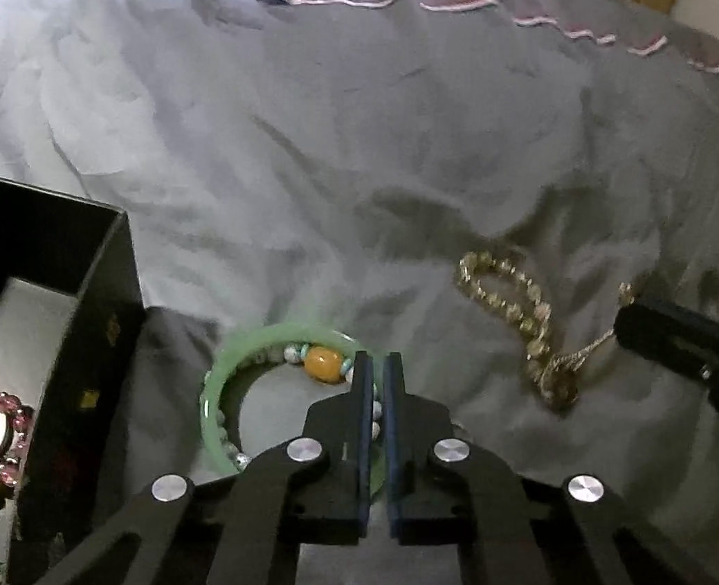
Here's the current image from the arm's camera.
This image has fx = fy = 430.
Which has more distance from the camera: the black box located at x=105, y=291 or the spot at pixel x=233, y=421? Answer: spot at pixel x=233, y=421
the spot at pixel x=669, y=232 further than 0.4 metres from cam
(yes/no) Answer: no
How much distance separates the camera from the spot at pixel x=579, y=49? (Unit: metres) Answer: 0.348
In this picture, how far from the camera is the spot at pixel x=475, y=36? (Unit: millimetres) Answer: 309
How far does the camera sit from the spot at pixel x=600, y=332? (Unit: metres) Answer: 0.188
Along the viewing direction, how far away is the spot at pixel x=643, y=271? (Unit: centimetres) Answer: 20.1
